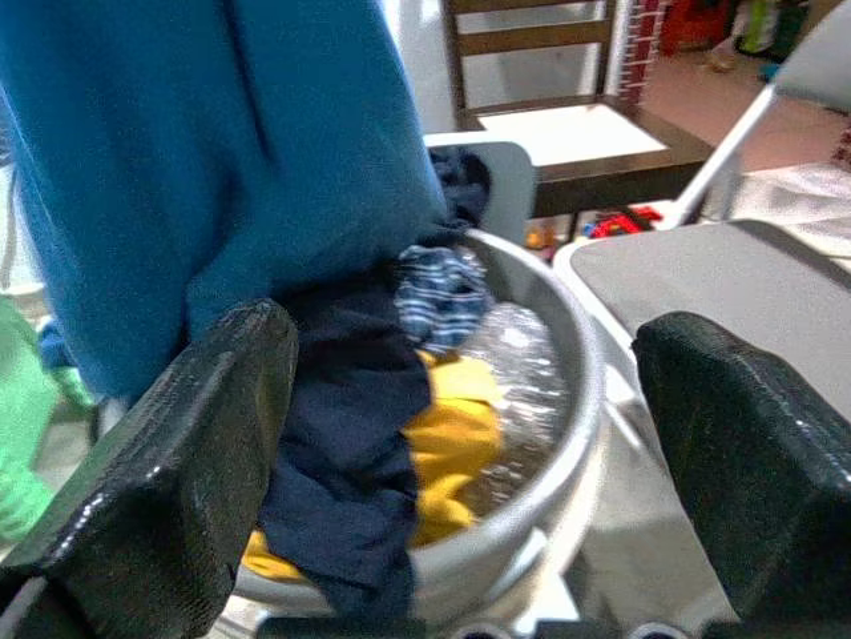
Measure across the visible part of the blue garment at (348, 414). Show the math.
Actual size ≈ 17.4 cm
Edges: (331, 604), (361, 277)
Size in pixels = √((361 − 331)² + (604 − 277)²) = 328 px
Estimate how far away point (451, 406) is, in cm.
29.7
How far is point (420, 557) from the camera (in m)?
0.26
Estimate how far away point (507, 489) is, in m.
0.34
